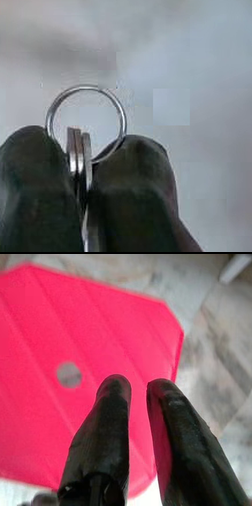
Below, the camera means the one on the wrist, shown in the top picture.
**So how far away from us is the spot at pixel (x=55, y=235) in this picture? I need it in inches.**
2.5in

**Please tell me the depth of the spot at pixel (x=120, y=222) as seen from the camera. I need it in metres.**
0.067m

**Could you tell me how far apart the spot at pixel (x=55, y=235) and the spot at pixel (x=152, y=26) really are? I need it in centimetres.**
72.0cm

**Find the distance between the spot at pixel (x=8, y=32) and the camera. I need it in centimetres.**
75.7cm

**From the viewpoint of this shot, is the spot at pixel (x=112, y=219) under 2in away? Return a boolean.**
false

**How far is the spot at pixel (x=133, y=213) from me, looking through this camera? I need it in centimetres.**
6.8cm

